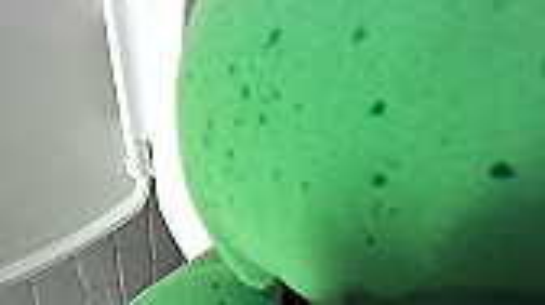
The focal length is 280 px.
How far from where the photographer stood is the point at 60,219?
0.278 metres

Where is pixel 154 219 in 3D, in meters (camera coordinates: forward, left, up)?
(0.702, 0.275, -0.159)

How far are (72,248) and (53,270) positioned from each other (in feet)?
1.400

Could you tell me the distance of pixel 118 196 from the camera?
295 mm

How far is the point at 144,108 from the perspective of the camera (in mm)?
272

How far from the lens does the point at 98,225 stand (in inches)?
11.25

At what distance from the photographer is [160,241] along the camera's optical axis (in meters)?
0.742

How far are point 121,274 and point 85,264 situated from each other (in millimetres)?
98

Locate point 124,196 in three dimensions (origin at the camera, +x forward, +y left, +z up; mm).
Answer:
(297, 147, -43)

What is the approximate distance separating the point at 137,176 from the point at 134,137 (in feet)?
0.131

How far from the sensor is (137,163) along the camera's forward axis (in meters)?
0.283

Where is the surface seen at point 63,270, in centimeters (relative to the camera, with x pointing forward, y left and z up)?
(59.7, 42.8, -24.6)

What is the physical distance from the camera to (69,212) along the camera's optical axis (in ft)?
0.921

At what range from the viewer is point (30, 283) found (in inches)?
22.15

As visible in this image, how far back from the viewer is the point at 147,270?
0.745 metres

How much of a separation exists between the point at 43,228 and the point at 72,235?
0.026 meters
